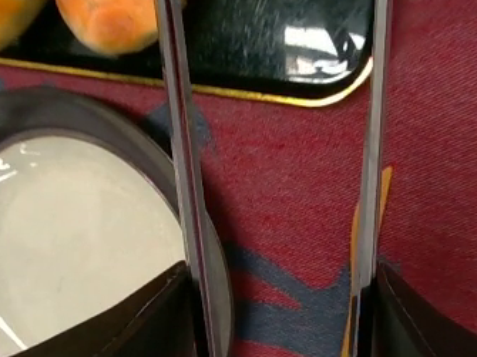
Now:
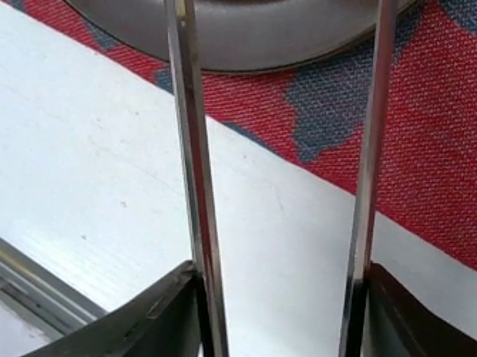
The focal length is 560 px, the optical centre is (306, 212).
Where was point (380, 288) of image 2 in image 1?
on the gripper
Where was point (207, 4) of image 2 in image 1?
out of view
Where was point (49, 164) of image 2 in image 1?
out of view
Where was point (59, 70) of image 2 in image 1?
out of view
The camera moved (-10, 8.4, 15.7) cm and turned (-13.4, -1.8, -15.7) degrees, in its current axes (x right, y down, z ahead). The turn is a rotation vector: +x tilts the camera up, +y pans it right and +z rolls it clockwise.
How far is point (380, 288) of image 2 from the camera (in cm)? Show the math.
Match in image 1: it moves with the camera, so can't triangulate
Estimated depth ≈ 12.2 cm
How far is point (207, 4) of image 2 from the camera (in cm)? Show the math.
Match in image 1: out of view, so can't triangulate
Estimated depth ≈ 20.4 cm
